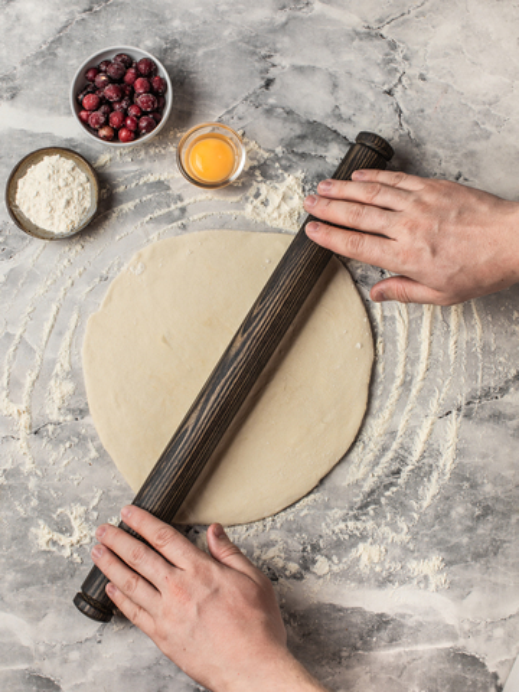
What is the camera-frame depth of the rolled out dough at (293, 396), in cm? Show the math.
Edge pixels: (227, 230), (227, 526)
Actual span parallel to the image plane: about 26.8 cm
Span in the image = 526 - 230 = 296 px
Focal length: about 850 px
Distance from the camera = focal length * actual span / span in the image = 850 * 26.8 / 296 = 77.0 cm
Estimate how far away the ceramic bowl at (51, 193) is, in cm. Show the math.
Edge pixels: (5, 193), (99, 193)
Actual span parallel to the image plane: about 8.3 cm
Span in the image = 99 - 5 = 94 px
Distance from the camera = focal length * actual span / span in the image = 850 * 8.3 / 94 = 75.1 cm
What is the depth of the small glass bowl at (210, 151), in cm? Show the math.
Edge pixels: (176, 155), (245, 155)
Actual span parallel to the image plane: about 6.3 cm
Span in the image = 245 - 176 = 69 px
Distance from the camera = focal length * actual span / span in the image = 850 * 6.3 / 69 = 77.6 cm
